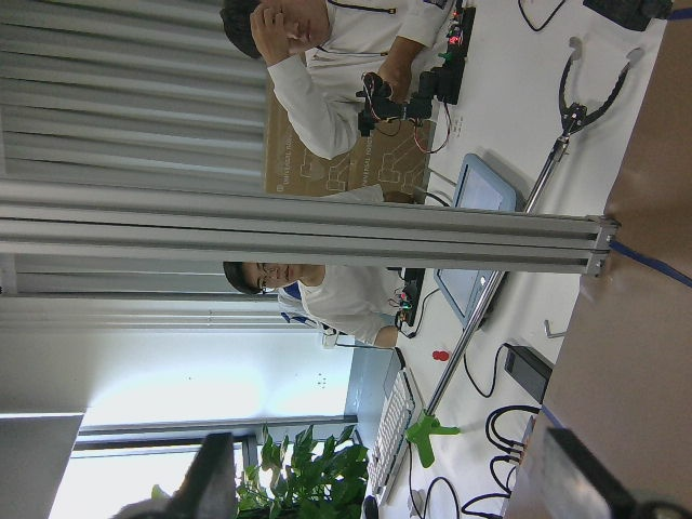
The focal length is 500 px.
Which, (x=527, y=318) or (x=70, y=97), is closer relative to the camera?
(x=527, y=318)

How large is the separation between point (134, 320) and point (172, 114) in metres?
1.420

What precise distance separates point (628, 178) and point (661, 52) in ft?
0.427

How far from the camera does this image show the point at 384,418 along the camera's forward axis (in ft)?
4.598

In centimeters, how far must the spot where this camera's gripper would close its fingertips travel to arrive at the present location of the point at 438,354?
96.1

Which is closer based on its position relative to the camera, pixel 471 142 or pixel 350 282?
pixel 471 142

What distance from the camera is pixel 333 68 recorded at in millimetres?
1454

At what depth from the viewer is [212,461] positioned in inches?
4.99

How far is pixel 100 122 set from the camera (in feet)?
9.930

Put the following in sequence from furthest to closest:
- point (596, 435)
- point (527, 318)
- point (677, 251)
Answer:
point (527, 318) → point (596, 435) → point (677, 251)

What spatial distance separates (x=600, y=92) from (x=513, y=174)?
0.726 feet

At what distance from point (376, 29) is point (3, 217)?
1189 mm

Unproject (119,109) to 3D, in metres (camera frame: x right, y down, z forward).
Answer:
(-1.378, -0.903, 3.026)

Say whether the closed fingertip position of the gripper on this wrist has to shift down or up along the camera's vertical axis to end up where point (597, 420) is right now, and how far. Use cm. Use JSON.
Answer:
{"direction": "down", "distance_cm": 12.8}

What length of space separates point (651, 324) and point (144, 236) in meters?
0.501

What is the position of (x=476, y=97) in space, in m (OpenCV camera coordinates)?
(0.261, -0.330, 1.025)

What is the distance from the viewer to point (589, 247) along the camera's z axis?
1.817ft

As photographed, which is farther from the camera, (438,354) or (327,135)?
(327,135)

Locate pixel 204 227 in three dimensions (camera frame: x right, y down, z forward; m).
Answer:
(-0.127, -0.028, 0.447)

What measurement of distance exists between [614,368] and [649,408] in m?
0.057

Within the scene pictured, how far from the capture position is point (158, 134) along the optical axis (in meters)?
3.110

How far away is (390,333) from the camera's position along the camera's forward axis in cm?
162.5

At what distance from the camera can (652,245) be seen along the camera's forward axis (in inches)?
20.20

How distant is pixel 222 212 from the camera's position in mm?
450

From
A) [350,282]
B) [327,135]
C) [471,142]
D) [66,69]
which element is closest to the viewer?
[471,142]

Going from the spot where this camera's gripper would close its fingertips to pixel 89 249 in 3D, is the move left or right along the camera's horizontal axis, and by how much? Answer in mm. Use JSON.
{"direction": "left", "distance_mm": 234}

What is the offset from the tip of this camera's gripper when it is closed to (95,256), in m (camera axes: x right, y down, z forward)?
(-0.231, -0.060, 0.275)
